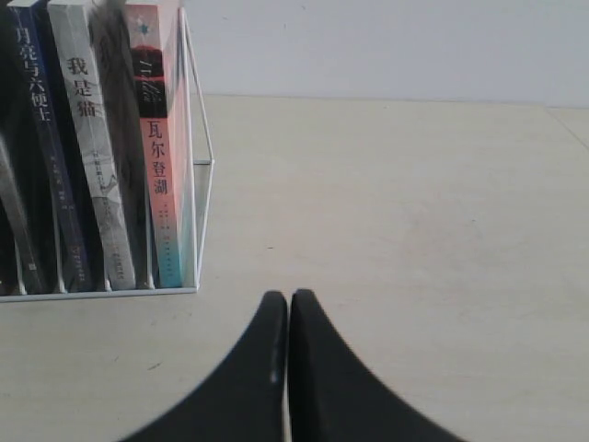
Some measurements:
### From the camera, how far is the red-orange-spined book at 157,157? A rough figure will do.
It's 0.28 m away.

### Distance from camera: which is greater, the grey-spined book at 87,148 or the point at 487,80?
My answer is the point at 487,80.

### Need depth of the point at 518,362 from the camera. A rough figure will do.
The camera is 0.31 m from the point at 518,362.

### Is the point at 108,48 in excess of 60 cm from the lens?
no

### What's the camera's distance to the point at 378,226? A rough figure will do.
I'd say 0.43 m.

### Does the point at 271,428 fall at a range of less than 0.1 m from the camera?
yes

